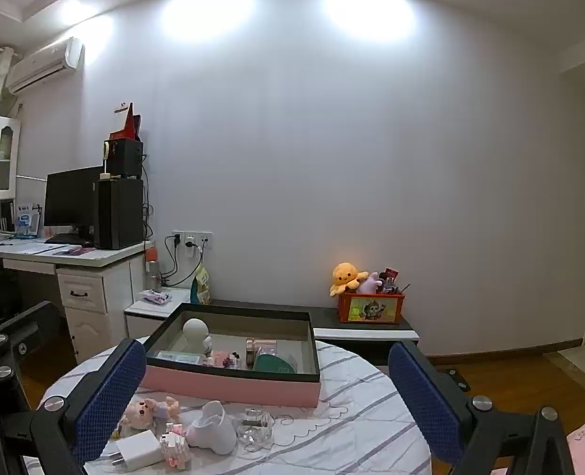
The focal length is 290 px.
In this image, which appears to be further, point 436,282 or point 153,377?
point 436,282

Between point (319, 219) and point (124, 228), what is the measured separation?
1008 millimetres

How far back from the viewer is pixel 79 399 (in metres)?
0.056

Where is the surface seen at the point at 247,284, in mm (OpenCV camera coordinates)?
(-246, 256, 1568)

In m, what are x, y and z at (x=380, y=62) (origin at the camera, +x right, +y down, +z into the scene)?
(0.530, -1.020, 1.421)

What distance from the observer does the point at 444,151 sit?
147.2cm

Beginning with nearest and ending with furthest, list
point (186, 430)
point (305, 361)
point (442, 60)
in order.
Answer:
point (186, 430)
point (305, 361)
point (442, 60)

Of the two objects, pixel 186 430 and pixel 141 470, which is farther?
pixel 186 430

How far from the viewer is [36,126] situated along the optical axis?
146.5 cm

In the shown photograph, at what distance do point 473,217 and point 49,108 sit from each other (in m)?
3.012

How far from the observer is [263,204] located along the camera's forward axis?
1.516 meters

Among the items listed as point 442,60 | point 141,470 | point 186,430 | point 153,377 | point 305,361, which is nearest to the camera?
point 141,470

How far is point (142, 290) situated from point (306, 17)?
1857 mm

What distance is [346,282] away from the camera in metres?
1.395

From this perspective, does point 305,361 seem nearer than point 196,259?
Yes

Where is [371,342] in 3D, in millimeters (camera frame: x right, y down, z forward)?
(366, 470, 1235)

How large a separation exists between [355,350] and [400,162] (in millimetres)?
999

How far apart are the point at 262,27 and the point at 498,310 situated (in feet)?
7.646

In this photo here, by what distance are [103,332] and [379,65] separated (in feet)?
6.613

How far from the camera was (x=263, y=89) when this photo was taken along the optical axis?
4.747ft

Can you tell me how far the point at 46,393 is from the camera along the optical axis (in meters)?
0.264

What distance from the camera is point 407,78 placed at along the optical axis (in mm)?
1429

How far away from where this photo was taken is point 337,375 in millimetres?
436
